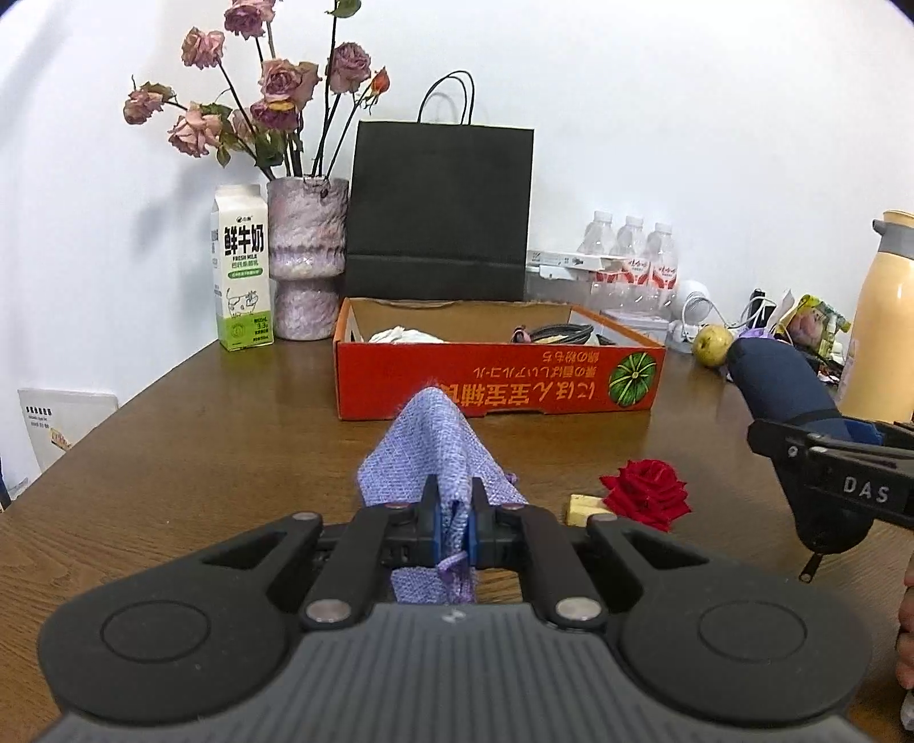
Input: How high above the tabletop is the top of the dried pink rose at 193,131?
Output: 12.6 inches
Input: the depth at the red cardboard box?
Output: 14.4 inches
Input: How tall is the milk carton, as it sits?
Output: 8.6 inches
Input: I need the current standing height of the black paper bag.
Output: 12.0 inches
